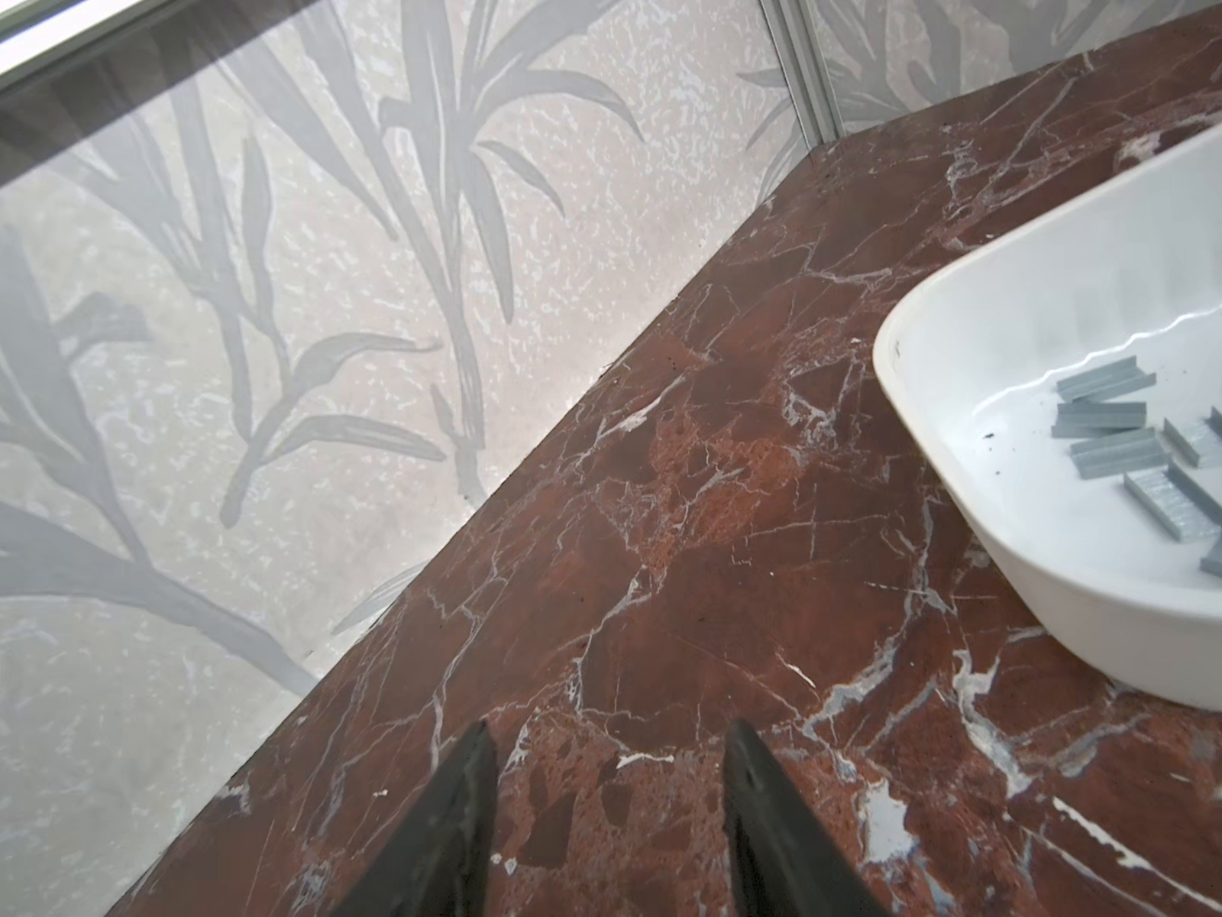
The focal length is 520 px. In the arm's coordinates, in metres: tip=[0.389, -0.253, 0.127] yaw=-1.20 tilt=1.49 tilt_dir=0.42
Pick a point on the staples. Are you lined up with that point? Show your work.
Staples: at (1184, 445)
Spot straight below the gripper: below the image
Offset right in the image ~ 0.171 m
Offset up in the image ~ 0.095 m
Image right, in the arm's axes = (cos(yaw), sin(yaw)) = (cos(-1.20), sin(-1.20)) = (0.362, -0.932)
Image up, in the arm's axes = (-sin(yaw), cos(yaw)) = (0.932, 0.362)
Move = offset right * image right + offset up * image up = 0.171 * (0.362, -0.932) + 0.095 * (0.932, 0.362) = (0.150, -0.125) m
Goal = tip + move = (0.389, -0.253) + (0.150, -0.125) = (0.539, -0.378) m
Length of the move = sqrt(0.150**2 + (-0.125)**2) = 0.195 m
Lined up (within 0.02 m)? 0.195 >= 0.02, so no
